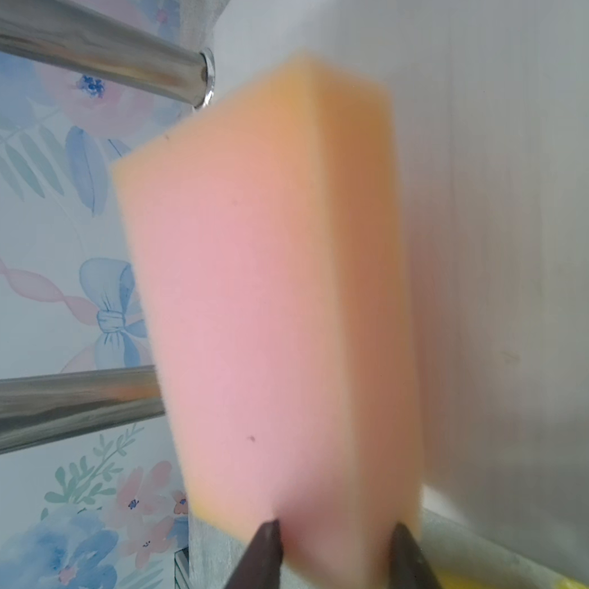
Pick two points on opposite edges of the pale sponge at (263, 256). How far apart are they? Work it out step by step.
Actual size ≈ 10.2 cm
Endpoints: (246, 86), (294, 568)
Size in the image = √((294 - 246)² + (568 - 86)²) = 484 px
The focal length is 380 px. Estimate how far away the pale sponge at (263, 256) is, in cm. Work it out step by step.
Distance = focal length · actual size / size in the image = 380 · 10.2 / 484 = 8.0 cm
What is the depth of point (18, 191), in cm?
39.9
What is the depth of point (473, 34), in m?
0.089
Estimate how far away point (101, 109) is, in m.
0.436
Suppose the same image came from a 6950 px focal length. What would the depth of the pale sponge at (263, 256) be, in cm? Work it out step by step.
Distance = focal length · actual size / size in the image = 6950 · 10.2 / 484 = 146.5 cm
